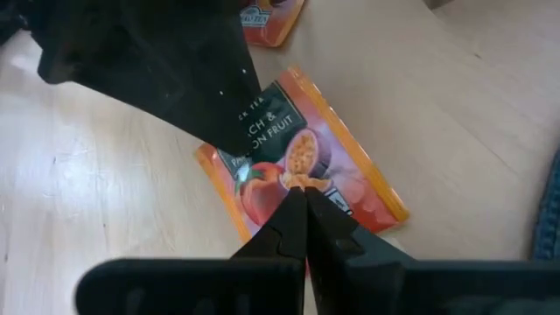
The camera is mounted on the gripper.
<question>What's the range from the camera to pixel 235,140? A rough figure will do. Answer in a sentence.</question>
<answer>The depth at pixel 235,140 is 125 mm.</answer>
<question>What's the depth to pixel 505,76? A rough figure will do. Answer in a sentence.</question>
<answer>Seen from the camera, pixel 505,76 lies at a depth of 108 mm.</answer>
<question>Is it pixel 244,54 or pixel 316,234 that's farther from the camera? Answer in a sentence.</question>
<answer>Checking pixel 244,54 against pixel 316,234, the farther from the camera turns out to be pixel 244,54.</answer>
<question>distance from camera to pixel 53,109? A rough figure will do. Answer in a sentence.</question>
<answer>Along the camera's viewing axis, pixel 53,109 is 258 mm out.</answer>
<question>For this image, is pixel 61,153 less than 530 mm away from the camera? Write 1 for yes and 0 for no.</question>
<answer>1</answer>
